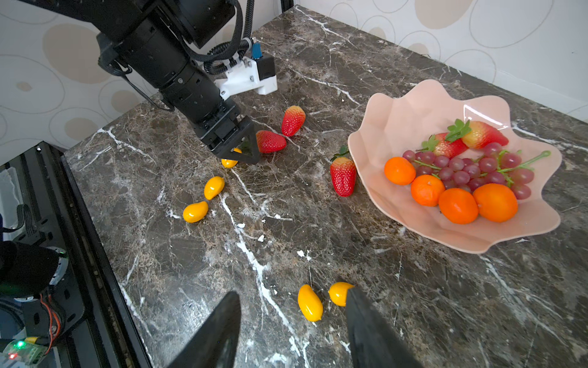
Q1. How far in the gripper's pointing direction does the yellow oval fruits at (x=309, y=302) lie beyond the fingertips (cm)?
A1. Looks like 9.9 cm.

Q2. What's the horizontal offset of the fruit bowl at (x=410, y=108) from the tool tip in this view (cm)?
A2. Should be 20.0 cm to the right.

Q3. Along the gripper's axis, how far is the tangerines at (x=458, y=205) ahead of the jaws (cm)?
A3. 15.1 cm forward.

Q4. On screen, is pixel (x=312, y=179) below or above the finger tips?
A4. In the camera image, pixel (x=312, y=179) is above the finger tips.

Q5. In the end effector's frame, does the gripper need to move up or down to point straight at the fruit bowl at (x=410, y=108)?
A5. In the gripper's frame, the vertical direction toward the fruit bowl at (x=410, y=108) is up.

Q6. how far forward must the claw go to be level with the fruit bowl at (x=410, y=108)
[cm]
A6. The fruit bowl at (x=410, y=108) is 29.6 cm ahead.

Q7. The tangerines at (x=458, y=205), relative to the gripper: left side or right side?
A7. Should be right.

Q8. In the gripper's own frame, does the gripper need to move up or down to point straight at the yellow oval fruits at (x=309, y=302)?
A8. You'd move down.

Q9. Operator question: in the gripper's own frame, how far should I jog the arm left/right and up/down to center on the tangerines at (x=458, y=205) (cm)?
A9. Go 20.5 cm to the right and 5.1 cm down.

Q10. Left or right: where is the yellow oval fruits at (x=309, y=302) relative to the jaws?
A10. For the yellow oval fruits at (x=309, y=302), it's right.

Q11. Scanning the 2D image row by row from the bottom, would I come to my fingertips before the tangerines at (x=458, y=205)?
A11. Yes.

